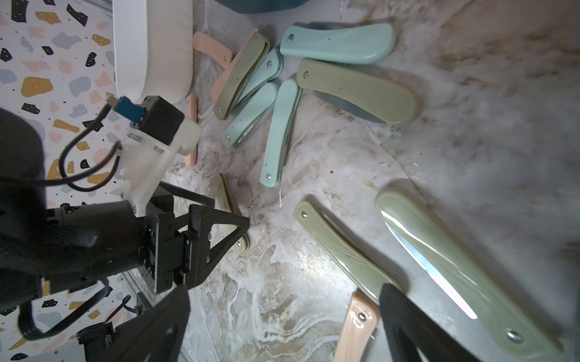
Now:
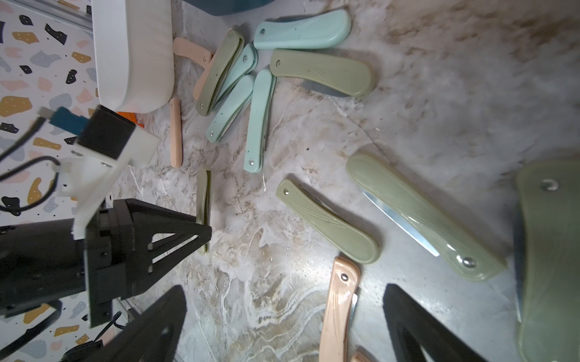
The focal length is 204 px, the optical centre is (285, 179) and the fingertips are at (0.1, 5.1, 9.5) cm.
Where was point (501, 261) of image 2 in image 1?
[554, 342]
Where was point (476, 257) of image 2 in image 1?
[523, 332]
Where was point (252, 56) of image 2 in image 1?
[277, 63]
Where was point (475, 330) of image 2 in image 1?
out of view
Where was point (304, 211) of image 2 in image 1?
[322, 239]
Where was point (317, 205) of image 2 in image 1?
[338, 235]
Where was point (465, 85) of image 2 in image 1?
[533, 131]
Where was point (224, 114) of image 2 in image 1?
[243, 120]
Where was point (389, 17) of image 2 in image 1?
[444, 37]
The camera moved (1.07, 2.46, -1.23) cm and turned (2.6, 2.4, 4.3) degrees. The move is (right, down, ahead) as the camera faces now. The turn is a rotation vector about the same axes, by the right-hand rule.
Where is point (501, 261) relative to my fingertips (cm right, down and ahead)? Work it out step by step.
In image 1: (554, 342)
Lens distortion: small
With the camera's turn undone = (554, 342) rotated by (-2.6, -2.4, -4.3) degrees = (552, 328)
Disparity in y = 328 − 261 = 67 px
Pixels from centre = 328 − 179 = 149 px
Depth = (focal length × move down − pixels from centre × move ahead) ÷ disparity = (204 × 2.46 − 149 × (-1.23)) ÷ 67 = (501.84 − (-183.27)) ÷ 67 = 685.11 ÷ 67 = 10.2 cm
Right of the camera ≈ 10.8 cm
Down from the camera ≈ 3.8 cm
From the fingertips = (right, down, depth) − fingertips = (10.8, 3.8, 10.2) − (0.1, 5.1, 9.5) = (10.7, -1.3, 0.7) cm
If I closed now, would that point be between the fingertips? no
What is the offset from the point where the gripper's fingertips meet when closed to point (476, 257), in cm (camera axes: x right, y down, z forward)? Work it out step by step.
In image 1: (523, 332)
Lens distortion: small
With the camera's turn undone = (523, 332) rotated by (-2.6, -2.4, -4.3) degrees = (522, 321)
Disparity in y = 321 − 257 = 64 px
Pixels from centre = 321 − 179 = 142 px
Depth = (focal length × move down − pixels from centre × move ahead) ÷ disparity = (204 × 2.46 − 142 × (-1.23)) ÷ 64 = (501.84 − (-174.66)) ÷ 64 = 676.5 ÷ 64 = 10.6 cm
Right of the camera ≈ 10.0 cm
Down from the camera ≈ 3.8 cm
From the fingertips = (right, down, depth) − fingertips = (10.0, 3.8, 10.6) − (0.1, 5.1, 9.5) = (9.9, -1.3, 1.1) cm
If I closed now, would that point be between the fingertips? no
